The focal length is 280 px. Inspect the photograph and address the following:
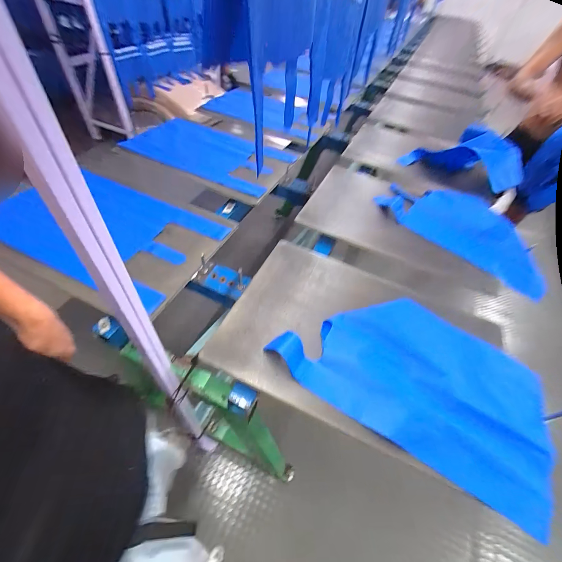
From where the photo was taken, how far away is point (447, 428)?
0.53 m

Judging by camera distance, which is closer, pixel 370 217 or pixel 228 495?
pixel 370 217

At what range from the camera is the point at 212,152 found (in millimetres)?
1144

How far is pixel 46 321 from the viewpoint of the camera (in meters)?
0.42

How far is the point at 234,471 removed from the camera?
3.790 ft

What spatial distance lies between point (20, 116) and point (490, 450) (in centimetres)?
77.4

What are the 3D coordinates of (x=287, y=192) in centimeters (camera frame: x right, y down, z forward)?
(2.4, -32.3, 101.5)

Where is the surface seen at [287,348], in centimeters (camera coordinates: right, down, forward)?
(1.3, 13.2, 54.3)

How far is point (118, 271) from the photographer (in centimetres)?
32.7

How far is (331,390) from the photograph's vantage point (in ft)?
1.76

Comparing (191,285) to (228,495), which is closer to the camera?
(191,285)

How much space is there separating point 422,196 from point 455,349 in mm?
621

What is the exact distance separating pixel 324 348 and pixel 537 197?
1.39 m

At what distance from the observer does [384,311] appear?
2.113ft

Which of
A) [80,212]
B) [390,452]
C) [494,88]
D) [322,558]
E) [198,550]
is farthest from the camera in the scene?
[494,88]

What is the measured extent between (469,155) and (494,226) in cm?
35.1

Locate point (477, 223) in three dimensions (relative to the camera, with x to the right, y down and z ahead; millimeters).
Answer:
(643, -187, 909)

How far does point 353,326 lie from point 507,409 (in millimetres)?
326

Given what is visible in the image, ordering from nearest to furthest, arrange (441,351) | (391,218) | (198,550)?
(441,351) < (198,550) < (391,218)

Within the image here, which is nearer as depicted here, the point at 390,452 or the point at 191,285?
the point at 390,452

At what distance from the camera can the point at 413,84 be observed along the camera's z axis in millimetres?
2013

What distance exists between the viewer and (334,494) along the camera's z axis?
1085 mm

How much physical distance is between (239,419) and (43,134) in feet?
2.35
